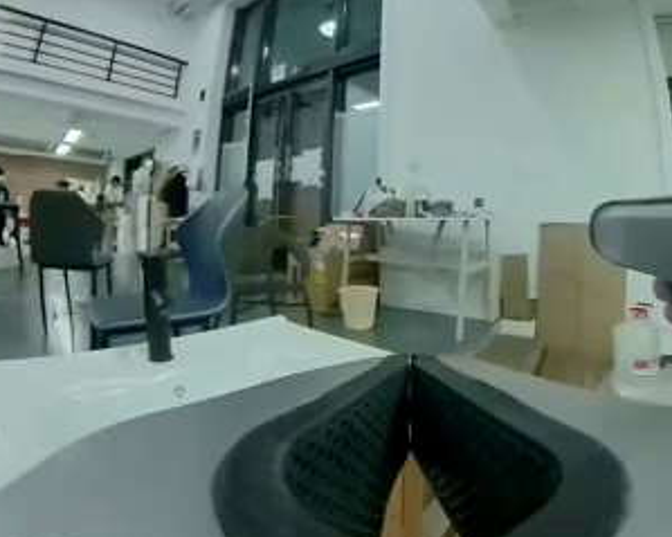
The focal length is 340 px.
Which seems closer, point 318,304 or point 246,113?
point 318,304

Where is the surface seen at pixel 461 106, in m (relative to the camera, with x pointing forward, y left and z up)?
(2.374, -0.997, 1.292)

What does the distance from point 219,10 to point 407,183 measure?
5116 millimetres

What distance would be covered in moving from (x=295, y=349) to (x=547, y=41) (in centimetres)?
269.8

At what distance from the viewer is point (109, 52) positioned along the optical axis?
459.7 cm

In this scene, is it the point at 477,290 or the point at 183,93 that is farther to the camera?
the point at 183,93

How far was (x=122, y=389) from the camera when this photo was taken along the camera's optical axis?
492mm

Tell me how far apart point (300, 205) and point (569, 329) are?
10.536ft

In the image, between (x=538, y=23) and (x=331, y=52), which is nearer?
(x=538, y=23)

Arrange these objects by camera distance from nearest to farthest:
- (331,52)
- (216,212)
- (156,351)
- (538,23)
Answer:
1. (156,351)
2. (216,212)
3. (538,23)
4. (331,52)

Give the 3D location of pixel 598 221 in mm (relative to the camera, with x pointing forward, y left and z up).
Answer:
(117, -112, 15)

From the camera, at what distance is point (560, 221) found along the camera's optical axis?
6.628ft

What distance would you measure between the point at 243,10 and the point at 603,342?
22.409 ft

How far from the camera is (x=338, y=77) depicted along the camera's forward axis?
3.566 metres

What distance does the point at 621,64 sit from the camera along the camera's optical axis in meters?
1.519

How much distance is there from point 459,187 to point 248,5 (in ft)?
17.010

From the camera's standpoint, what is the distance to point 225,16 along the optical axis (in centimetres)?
482.0

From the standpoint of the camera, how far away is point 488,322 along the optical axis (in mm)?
2243

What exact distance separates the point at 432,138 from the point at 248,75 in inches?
146.18

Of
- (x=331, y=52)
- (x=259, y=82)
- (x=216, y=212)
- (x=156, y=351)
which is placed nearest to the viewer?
(x=156, y=351)

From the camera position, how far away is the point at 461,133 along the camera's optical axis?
2.418 meters

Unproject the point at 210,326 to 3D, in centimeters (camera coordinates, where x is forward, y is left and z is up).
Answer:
(109.4, 39.6, -19.1)

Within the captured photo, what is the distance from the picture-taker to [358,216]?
95.81 inches
